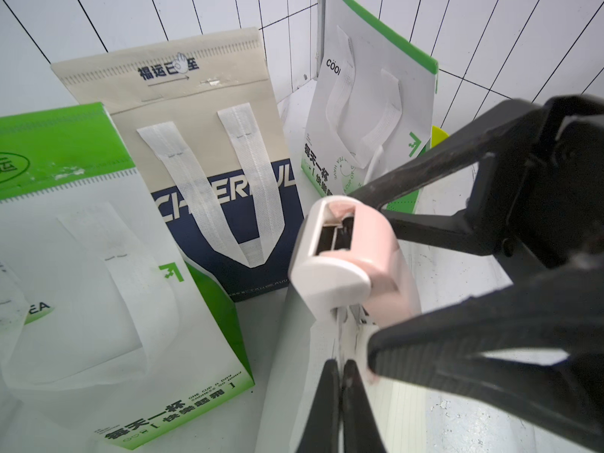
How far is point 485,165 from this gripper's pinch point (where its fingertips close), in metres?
0.097

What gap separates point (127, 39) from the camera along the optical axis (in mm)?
354

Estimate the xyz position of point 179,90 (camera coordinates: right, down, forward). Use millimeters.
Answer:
(-82, -87, 188)

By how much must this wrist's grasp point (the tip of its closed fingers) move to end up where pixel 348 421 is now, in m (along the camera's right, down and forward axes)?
(-0.001, -0.003, -0.028)

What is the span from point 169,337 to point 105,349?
0.035 m

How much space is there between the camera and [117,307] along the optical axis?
179 mm

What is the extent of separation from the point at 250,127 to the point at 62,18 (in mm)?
259

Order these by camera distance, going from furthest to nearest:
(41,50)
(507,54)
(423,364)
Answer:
(507,54), (41,50), (423,364)

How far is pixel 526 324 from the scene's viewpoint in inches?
1.84

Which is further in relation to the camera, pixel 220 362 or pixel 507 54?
pixel 507 54

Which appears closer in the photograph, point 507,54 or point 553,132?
point 553,132

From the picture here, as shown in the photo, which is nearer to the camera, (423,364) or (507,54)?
(423,364)

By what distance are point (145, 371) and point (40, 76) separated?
0.318 meters

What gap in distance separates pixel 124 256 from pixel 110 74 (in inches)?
4.09

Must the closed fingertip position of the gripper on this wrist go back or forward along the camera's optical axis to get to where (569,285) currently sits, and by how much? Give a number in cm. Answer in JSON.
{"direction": "back", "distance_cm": 4.8}

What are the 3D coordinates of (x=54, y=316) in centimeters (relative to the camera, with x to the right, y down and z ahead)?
(-14.4, 5.0, 17.2)

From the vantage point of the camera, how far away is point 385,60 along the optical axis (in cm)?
23.6

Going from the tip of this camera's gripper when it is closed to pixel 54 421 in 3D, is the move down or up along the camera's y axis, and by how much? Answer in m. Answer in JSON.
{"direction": "down", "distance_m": 0.076}

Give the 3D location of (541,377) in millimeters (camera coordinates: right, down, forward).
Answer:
(67, 40, 63)

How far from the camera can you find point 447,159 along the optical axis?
0.088m

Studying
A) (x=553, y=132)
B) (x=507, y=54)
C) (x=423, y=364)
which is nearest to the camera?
(x=423, y=364)

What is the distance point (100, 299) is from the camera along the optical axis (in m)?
0.175

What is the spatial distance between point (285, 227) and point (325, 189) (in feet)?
0.558

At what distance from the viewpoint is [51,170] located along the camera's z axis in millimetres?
142

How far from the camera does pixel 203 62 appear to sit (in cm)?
17.9

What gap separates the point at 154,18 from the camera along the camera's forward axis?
365 millimetres

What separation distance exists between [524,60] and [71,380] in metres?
0.722
